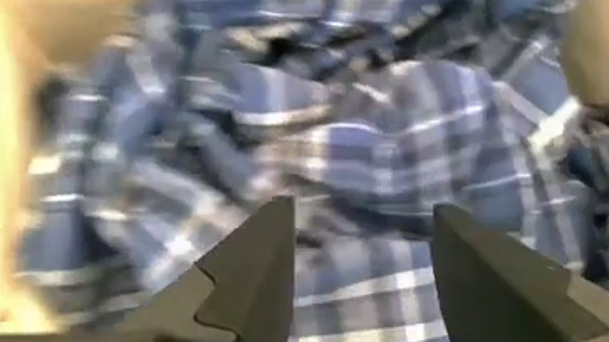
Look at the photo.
Report the depth value at the point at (x=317, y=158). I need it in meters. Number only.
Answer: 0.20
I need to know: is the plaid fabric @ (x=381, y=145) over 0.08 m from the camera?
Answer: yes
I'm trying to tell which is farther from the camera, the point at (x=249, y=247) or the point at (x=396, y=289).
Answer: point at (x=396, y=289)
